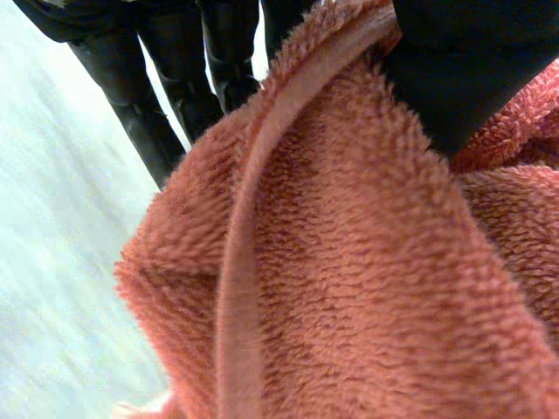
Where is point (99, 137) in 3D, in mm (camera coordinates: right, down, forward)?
(-307, -127, 576)

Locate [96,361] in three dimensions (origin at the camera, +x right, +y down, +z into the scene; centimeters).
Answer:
(-28.7, 23.3, 53.0)

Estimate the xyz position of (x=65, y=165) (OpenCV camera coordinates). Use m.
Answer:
(-0.345, -0.075, 0.544)

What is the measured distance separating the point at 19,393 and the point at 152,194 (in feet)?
1.130

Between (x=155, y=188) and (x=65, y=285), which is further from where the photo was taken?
(x=155, y=188)

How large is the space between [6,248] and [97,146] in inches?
7.99

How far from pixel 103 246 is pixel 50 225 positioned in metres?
0.082

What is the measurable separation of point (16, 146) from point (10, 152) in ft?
0.039

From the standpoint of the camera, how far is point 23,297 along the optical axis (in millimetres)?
494

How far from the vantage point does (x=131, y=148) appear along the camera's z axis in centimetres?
60.1

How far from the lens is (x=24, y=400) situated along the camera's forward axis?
47.9 cm

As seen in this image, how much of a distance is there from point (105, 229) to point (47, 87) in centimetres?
24.5

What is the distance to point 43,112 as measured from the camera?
53.9 cm

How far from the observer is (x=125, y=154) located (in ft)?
1.949

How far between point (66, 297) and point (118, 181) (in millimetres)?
200

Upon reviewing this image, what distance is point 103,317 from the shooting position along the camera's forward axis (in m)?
0.543

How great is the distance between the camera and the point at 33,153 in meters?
0.525

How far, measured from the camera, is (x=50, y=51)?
55.5 cm

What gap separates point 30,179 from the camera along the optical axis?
1.698 ft
